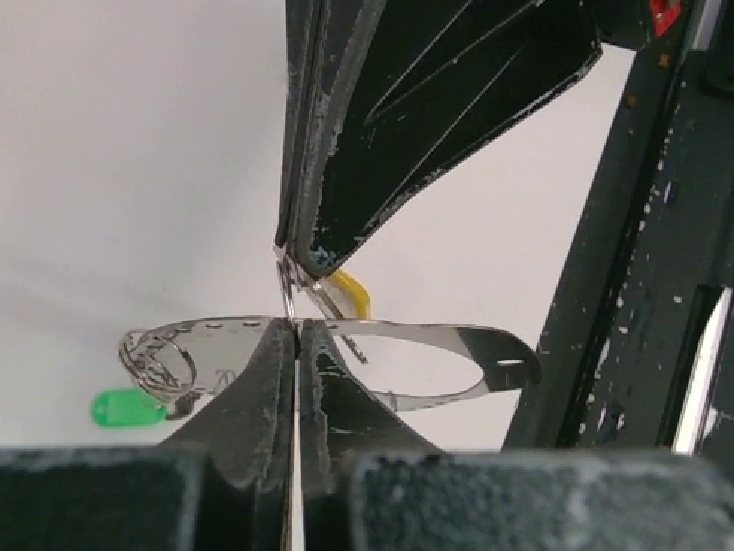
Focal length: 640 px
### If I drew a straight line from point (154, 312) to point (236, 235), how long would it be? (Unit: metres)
roughly 0.075 metres

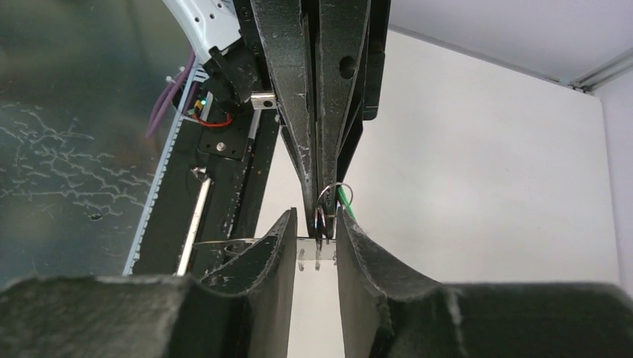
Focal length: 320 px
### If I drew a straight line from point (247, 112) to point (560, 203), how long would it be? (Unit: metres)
roughly 0.631 metres

